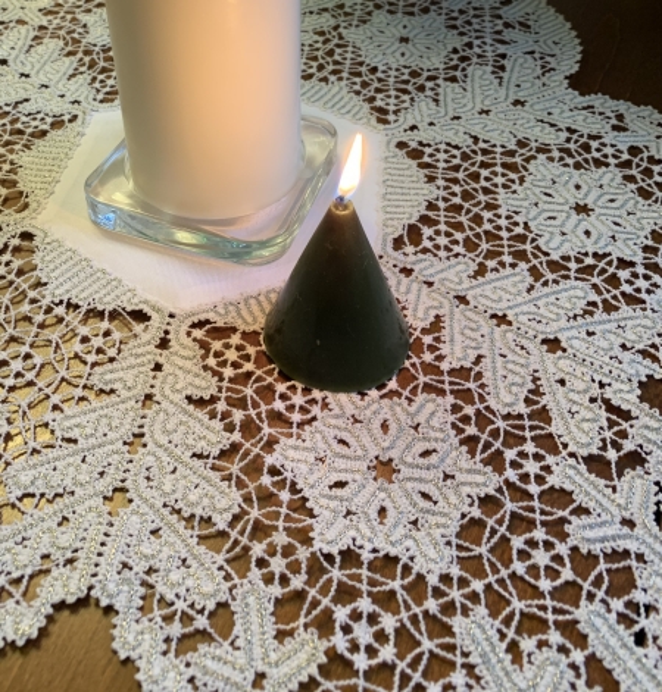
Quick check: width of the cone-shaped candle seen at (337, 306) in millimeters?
43 mm
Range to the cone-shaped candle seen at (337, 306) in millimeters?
368 mm
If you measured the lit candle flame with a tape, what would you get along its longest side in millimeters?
23 mm
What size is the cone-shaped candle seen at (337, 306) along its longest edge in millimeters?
90 mm
